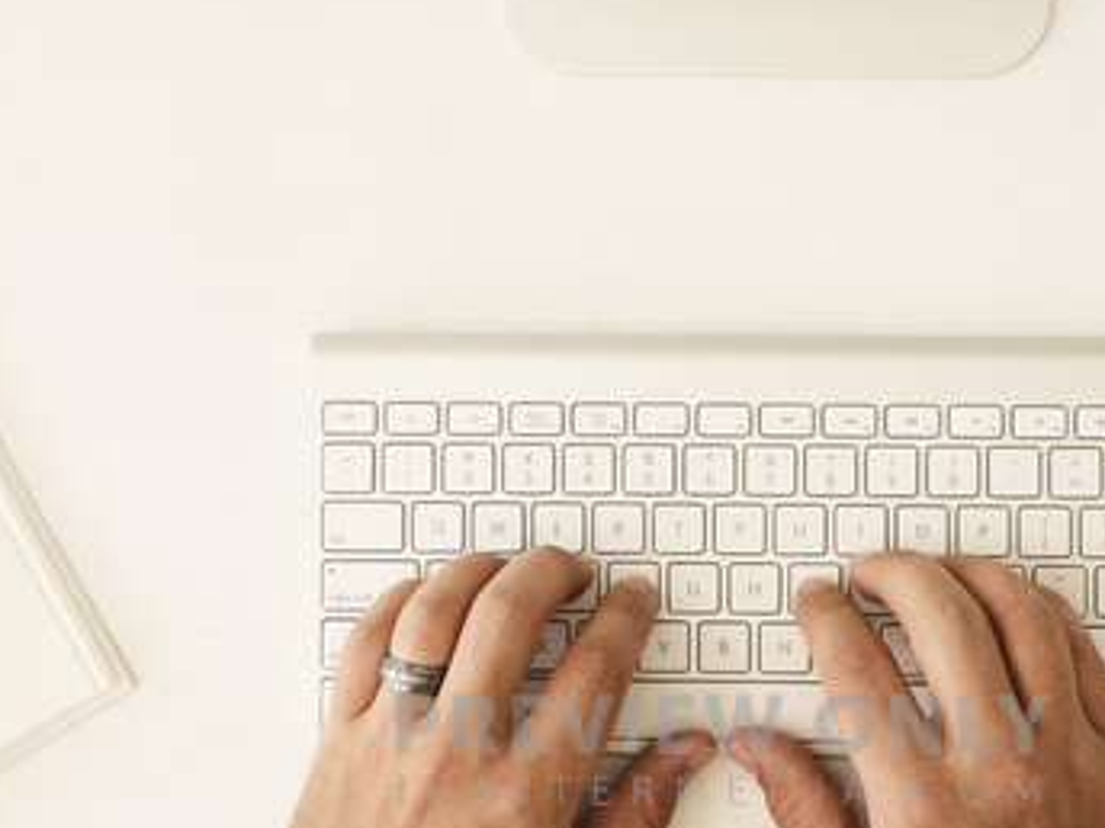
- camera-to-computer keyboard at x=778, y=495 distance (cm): 41.5
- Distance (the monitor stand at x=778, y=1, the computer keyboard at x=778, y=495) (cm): 16.2
